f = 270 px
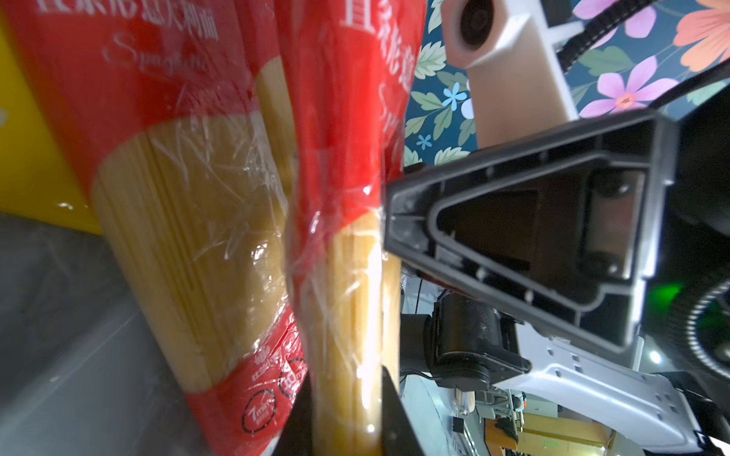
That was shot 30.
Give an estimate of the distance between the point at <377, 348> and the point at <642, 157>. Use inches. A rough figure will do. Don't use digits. Three inches.
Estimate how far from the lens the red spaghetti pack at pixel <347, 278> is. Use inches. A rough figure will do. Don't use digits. Two inches.
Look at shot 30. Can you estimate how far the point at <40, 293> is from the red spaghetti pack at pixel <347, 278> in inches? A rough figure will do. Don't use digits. Five inches.
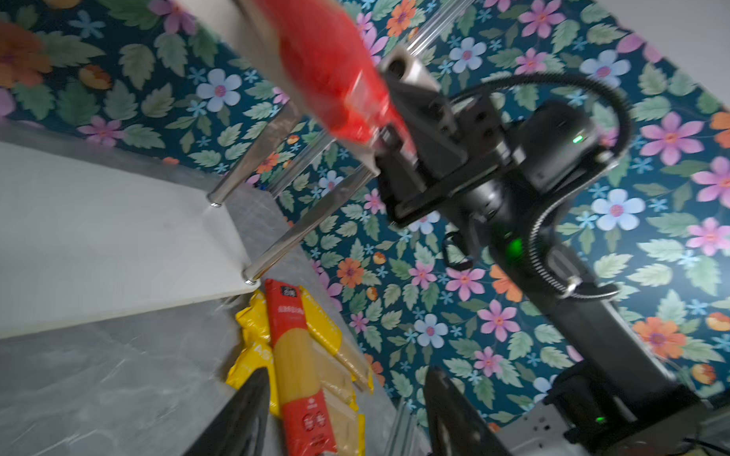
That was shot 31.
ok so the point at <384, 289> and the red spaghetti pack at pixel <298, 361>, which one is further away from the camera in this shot The point at <384, 289>.
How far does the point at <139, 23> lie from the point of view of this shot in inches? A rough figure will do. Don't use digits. Fourteen inches.
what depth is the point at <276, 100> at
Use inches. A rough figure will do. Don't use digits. Twenty-five inches.
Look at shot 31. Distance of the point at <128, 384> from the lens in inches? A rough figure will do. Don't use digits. Eleven inches.
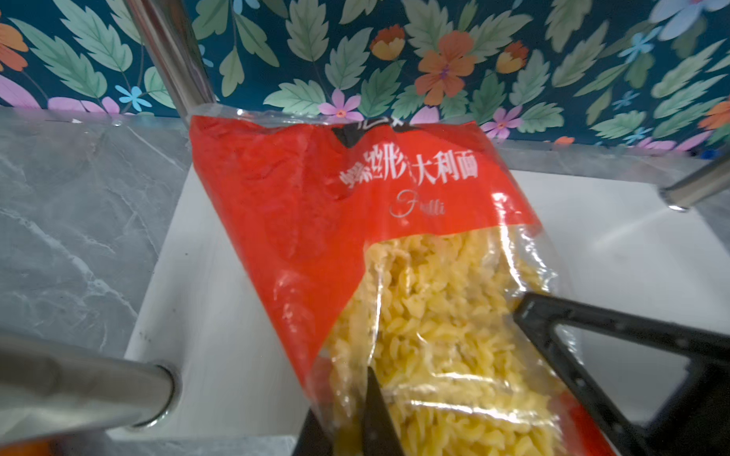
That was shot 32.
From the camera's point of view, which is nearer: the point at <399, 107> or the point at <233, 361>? The point at <233, 361>.
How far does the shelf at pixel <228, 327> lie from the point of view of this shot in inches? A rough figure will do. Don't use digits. Six inches.
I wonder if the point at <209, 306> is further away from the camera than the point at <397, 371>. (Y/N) Y.
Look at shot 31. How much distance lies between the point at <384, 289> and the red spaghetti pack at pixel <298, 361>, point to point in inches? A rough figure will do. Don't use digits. Fifteen inches.
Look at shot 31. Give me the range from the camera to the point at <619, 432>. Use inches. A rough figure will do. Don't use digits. Twelve inches.
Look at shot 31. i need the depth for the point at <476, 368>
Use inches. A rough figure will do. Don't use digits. Twenty-eight inches.
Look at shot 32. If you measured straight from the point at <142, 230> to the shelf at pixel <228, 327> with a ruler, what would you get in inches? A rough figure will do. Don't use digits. Six inches.
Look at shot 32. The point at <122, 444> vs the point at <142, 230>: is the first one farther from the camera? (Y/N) N.
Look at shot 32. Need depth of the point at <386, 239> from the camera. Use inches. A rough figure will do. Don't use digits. Five inches.
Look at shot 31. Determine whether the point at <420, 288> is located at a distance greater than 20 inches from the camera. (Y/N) Y.
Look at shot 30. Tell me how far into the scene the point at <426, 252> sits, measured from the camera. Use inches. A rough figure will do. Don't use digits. Three inches.
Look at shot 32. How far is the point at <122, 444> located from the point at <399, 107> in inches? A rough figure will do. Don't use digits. Sixteen inches.
